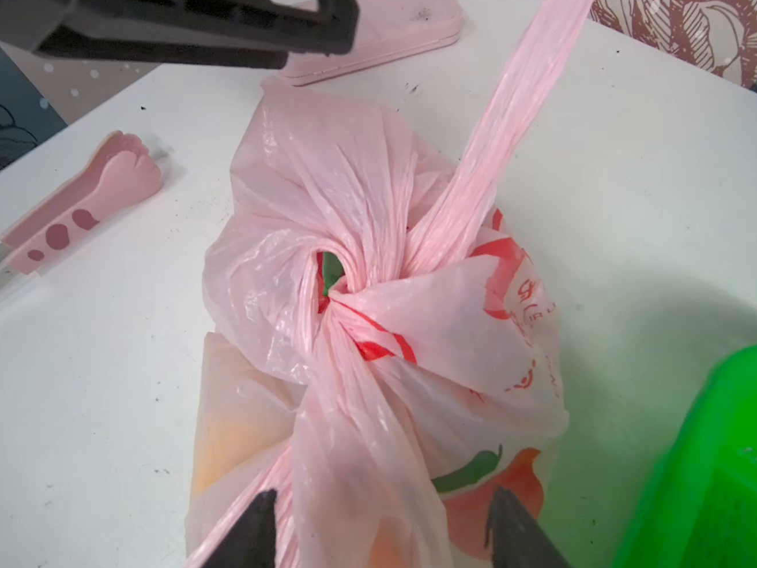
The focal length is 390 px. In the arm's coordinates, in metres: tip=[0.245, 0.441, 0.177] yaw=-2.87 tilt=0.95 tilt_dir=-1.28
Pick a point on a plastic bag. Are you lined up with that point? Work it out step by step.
Plastic bag: at (361, 421)
Where the gripper would land if it went straight down: (390, 507)
Error right in the picture ≈ -0.007 m
Error up in the picture ≈ 0.023 m
Picture right, in the arm's axes = (cos(yaw), sin(yaw)) = (cos(-2.87), sin(-2.87)) = (-0.963, -0.268)
Picture up, in the arm's axes = (-sin(yaw), cos(yaw)) = (0.268, -0.963)
Move = error right × picture right + error up × picture up = -0.007 × (-0.963, -0.268) + 0.023 × (0.268, -0.963) = (0.013, -0.020) m
Target = tip + move = (0.245, 0.441) + (0.013, -0.020) = (0.258, 0.421) m
Length of the move = √(0.013² + (-0.020)²) = 0.024 m
Lined up (within 0.02 m)? 0.024 ≥ 0.02, so no
